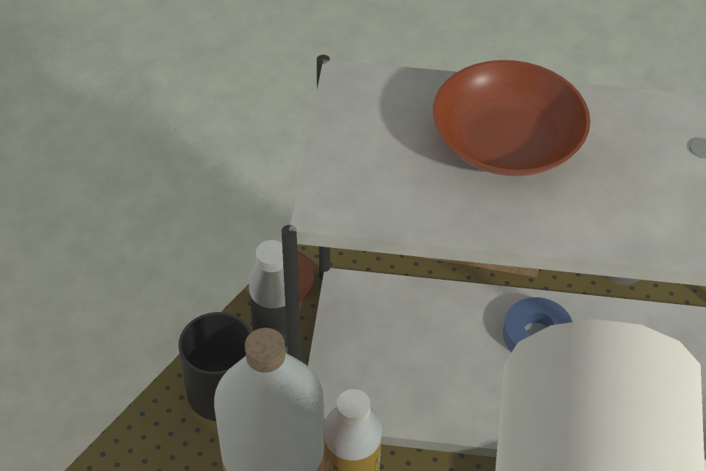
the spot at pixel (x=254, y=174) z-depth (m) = 2.30
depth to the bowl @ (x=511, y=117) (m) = 1.05
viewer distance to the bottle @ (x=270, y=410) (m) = 0.94
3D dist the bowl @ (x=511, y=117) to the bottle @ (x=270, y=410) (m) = 0.33
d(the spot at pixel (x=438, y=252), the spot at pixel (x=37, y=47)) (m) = 1.75
